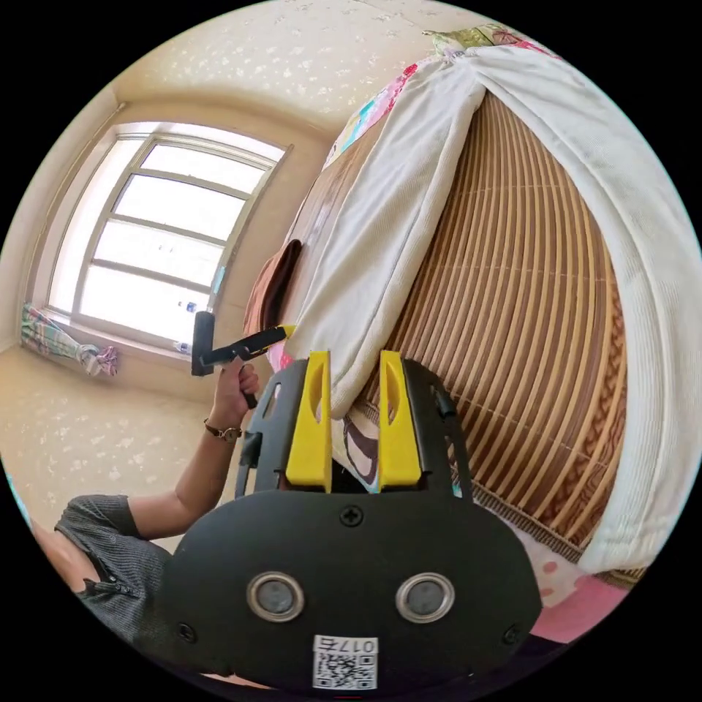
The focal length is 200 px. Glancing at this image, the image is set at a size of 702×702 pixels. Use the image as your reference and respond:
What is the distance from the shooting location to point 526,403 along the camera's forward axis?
8.2 centimetres

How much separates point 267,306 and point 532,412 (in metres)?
0.63

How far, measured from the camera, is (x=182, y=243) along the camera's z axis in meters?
1.03

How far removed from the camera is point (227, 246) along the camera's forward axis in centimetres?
116.1

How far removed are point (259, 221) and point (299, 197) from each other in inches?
13.50

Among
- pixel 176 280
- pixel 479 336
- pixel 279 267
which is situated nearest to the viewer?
pixel 479 336

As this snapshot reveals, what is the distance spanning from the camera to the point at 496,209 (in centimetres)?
10.7

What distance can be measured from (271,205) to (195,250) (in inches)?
25.12

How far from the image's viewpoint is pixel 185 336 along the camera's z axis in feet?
3.94

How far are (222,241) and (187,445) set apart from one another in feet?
4.45

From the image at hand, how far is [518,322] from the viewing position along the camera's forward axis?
0.09 meters

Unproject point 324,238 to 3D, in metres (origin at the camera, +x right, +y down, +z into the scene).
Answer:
(-0.063, -0.276, 0.422)

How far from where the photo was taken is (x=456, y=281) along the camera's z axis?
0.14 metres

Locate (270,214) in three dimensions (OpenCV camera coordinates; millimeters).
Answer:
(-565, -997, 1149)

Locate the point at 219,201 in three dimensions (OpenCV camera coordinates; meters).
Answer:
(-0.973, -1.158, 1.054)

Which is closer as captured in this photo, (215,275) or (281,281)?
(281,281)

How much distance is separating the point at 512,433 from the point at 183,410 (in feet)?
5.31

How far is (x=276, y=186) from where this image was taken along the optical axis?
3.564 feet

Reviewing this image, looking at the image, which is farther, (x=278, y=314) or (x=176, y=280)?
(x=176, y=280)

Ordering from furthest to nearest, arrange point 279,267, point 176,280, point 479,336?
point 176,280
point 279,267
point 479,336

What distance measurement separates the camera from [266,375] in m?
1.55
